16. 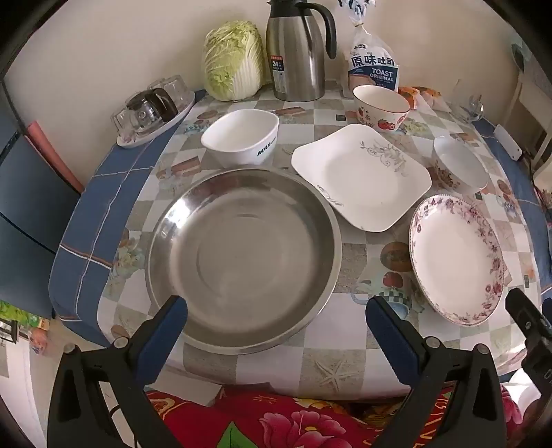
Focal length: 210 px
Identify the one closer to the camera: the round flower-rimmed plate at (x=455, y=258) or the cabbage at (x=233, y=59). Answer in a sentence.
Of the round flower-rimmed plate at (x=455, y=258) and the cabbage at (x=233, y=59), the lower depth value goes to the round flower-rimmed plate.
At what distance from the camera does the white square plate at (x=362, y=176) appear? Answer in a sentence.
Seen from the camera, the white square plate at (x=362, y=176) lies at a depth of 11.1 in.
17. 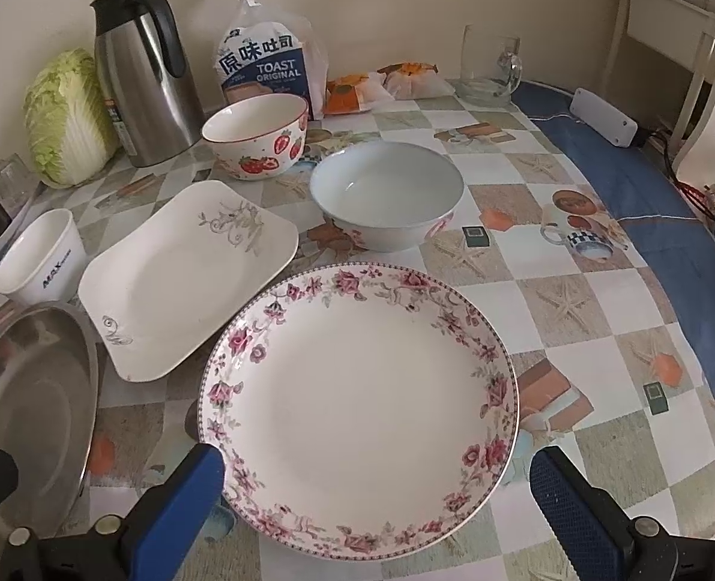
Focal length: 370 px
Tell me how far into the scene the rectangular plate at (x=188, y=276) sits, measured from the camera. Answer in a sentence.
The estimated depth of the rectangular plate at (x=188, y=276) from the camera is 11.3 in.
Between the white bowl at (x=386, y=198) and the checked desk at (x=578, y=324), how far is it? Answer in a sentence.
The real-world distance between the checked desk at (x=578, y=324) and the white bowl at (x=386, y=198) is approximately 7.1 in.
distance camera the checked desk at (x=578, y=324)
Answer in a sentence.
Looking through the camera, the checked desk at (x=578, y=324) is about 9.4 in away.
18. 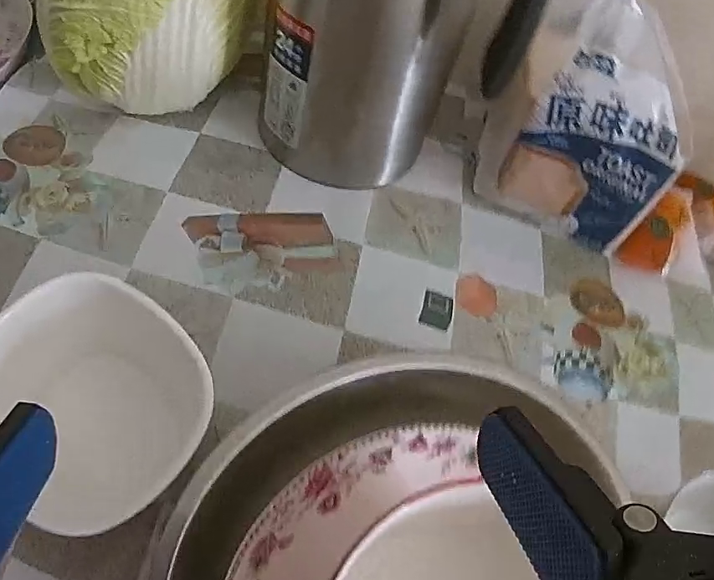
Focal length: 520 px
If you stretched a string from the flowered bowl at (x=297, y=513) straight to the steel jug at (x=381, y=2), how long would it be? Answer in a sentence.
The flowered bowl at (x=297, y=513) and the steel jug at (x=381, y=2) sit about 9.9 in from each other.
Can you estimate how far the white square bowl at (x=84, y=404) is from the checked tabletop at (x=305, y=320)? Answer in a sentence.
The checked tabletop at (x=305, y=320) and the white square bowl at (x=84, y=404) are 5.3 in apart.
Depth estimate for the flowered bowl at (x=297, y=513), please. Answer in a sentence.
The range from the camera to the flowered bowl at (x=297, y=513) is 7.9 in.
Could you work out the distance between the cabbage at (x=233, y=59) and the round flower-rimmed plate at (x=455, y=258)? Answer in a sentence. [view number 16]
The distance separating the cabbage at (x=233, y=59) and the round flower-rimmed plate at (x=455, y=258) is roughly 21.0 in.
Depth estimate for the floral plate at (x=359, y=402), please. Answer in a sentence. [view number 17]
In camera coordinates, the floral plate at (x=359, y=402) has a depth of 8.3 in.
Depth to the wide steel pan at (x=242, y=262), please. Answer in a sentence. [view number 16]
The z-distance from the camera to the wide steel pan at (x=242, y=262) is 9.9 in.
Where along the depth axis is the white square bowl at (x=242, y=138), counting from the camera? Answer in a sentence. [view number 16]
The camera sees the white square bowl at (x=242, y=138) at a depth of 13.7 in.
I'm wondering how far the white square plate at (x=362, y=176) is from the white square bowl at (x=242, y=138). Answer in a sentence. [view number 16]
Taking depth into account, the white square bowl at (x=242, y=138) and the white square plate at (x=362, y=176) are 8.6 in apart.
